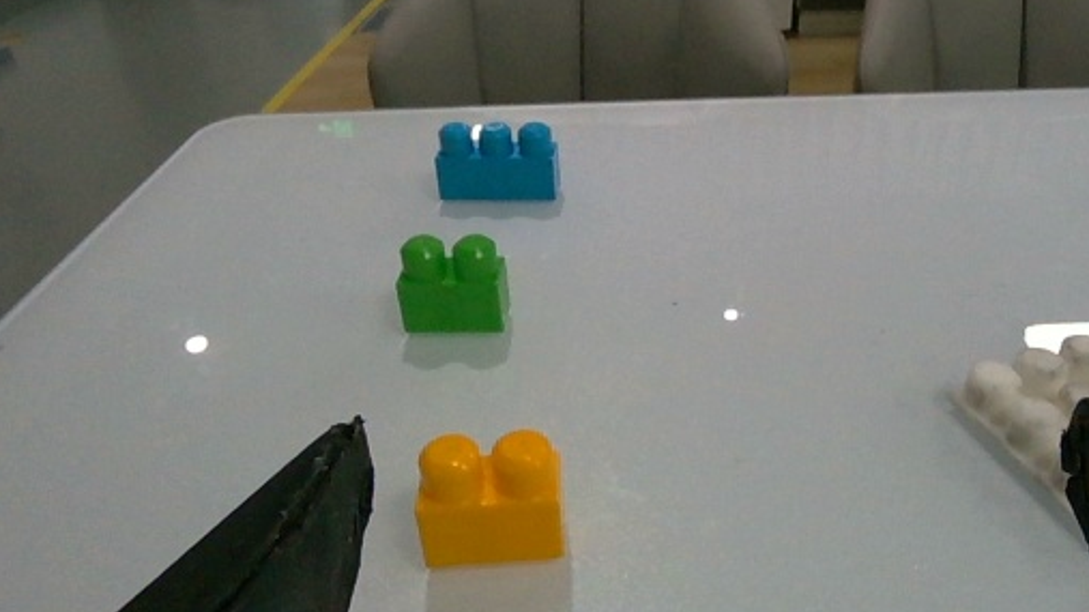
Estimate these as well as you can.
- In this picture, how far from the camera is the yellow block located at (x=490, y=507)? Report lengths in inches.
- Somewhere near 14.7 inches.
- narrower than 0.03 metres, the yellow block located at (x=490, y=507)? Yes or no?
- No
